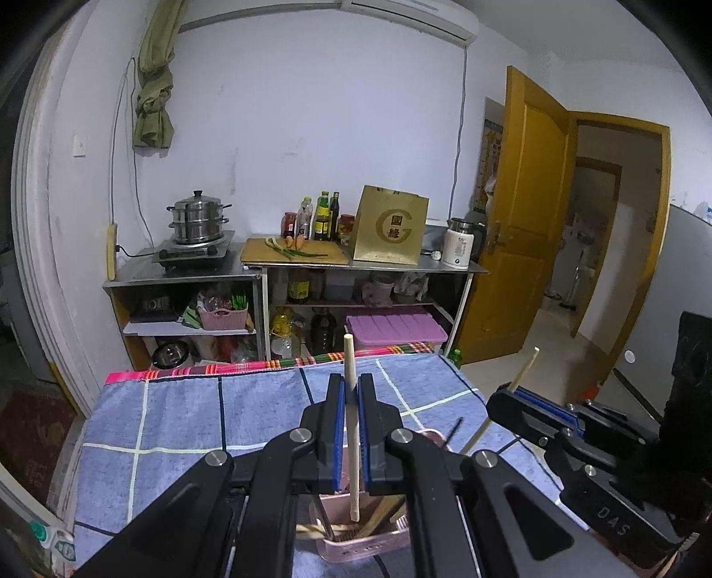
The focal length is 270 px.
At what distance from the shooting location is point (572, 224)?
8.714ft

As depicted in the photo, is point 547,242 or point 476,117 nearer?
point 476,117

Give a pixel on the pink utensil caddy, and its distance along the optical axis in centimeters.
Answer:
(365, 545), 20.1 centimeters

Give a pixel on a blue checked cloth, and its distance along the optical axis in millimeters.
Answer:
(187, 414), 384 millimeters

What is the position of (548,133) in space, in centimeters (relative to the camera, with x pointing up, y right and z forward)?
(108.6, 119.6, 107.5)

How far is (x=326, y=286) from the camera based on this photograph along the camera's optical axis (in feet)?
4.912

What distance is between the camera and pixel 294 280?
1428 millimetres

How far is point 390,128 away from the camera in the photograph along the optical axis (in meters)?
1.281

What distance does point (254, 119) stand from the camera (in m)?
1.095

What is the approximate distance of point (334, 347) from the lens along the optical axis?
1.664 m

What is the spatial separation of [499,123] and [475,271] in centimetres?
116.1

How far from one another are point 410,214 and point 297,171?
2.190 ft

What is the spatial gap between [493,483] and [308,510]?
1.092 ft

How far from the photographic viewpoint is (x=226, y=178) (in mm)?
1206

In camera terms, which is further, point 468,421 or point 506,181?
point 506,181

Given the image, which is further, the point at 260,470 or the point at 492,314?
the point at 492,314

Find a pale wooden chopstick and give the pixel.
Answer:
[353,445]

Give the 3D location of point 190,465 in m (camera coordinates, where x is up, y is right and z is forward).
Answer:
(-0.230, -0.242, 0.306)

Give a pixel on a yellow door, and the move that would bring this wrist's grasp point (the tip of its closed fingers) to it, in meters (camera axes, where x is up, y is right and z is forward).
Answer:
(530,214), offset (0.625, 1.078, 1.202)

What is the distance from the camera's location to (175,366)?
3.899 feet

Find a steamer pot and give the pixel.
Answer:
(198, 218)

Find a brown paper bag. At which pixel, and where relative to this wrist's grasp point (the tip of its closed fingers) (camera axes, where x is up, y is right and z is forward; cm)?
(392, 229), offset (37.5, 16.4, 97.2)

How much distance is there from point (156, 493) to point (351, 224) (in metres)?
1.413
